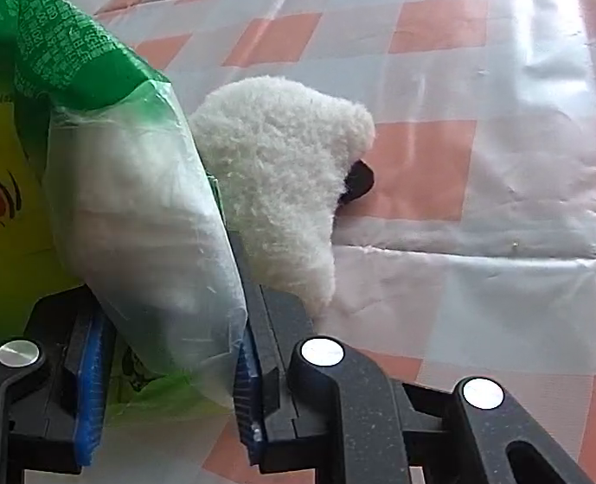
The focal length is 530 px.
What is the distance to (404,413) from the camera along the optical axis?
8.4 centimetres

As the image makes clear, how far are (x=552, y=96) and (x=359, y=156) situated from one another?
9.5 cm

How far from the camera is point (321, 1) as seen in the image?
0.34 m

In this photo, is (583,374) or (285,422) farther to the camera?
(583,374)

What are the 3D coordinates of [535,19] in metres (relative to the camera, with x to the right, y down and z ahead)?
(0.135, -0.108, 0.249)

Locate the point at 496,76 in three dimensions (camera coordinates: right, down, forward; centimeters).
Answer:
(9.8, -7.3, 23.6)

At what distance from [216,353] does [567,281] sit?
127 millimetres

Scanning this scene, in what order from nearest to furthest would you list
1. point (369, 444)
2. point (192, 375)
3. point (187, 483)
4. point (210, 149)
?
point (369, 444) → point (192, 375) → point (187, 483) → point (210, 149)

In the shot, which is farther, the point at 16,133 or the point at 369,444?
the point at 16,133

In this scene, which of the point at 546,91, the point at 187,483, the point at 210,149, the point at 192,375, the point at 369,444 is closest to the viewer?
the point at 369,444

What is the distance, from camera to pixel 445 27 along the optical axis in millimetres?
275

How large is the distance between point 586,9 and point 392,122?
131mm

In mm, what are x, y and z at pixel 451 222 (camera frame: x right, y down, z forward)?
(59, -5, 198)

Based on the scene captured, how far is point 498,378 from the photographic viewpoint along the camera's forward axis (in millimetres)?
155

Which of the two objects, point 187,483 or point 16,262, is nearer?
point 16,262

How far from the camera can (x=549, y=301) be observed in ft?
0.54

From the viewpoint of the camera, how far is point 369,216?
0.21 m

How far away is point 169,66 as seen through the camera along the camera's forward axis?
1.181 feet

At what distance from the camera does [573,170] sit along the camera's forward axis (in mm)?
188

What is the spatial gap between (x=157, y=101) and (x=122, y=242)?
0.03 meters

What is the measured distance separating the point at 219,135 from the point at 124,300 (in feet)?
0.36

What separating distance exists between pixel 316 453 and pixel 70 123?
7.1 centimetres

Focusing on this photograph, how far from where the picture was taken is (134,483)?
169 mm
